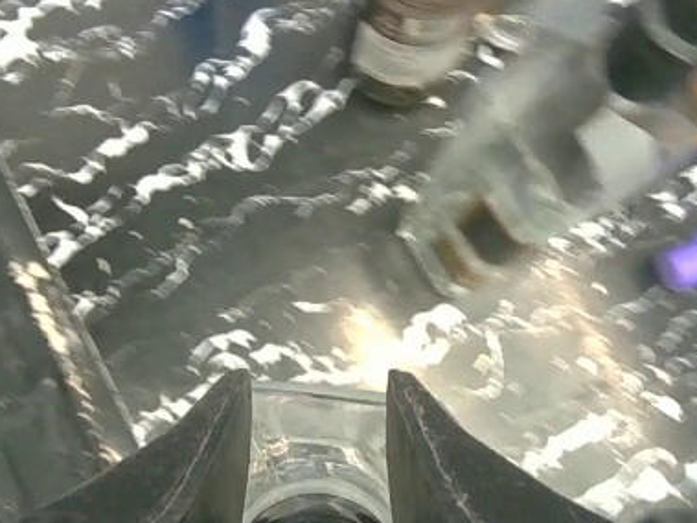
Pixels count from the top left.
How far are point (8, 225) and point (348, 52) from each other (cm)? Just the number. 23.6
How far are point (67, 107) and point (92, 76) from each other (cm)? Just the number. 2.6
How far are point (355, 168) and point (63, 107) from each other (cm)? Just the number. 18.4
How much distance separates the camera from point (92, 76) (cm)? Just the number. 44.9
